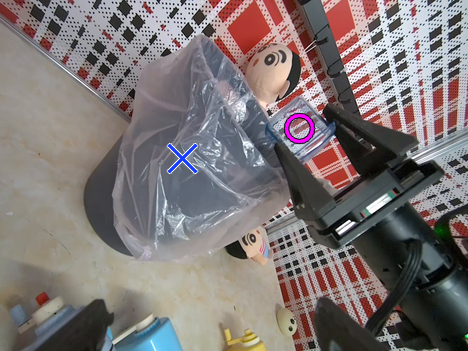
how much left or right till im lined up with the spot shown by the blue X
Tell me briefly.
2.5cm left, more or less.
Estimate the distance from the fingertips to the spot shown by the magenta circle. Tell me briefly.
About 19.1cm from the spot shown by the magenta circle.
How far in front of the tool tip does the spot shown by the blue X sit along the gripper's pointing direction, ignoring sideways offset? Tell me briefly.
12.5cm.
